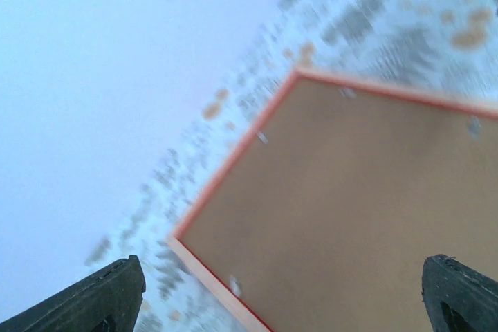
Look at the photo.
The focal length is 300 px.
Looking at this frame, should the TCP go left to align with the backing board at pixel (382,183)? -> nope
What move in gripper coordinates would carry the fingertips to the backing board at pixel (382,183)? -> right 11.7 cm, down 9.0 cm and forward 22.8 cm
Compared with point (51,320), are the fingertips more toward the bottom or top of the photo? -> top
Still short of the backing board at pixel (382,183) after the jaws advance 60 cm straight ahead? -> nope
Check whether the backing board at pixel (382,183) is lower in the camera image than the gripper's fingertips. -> nope
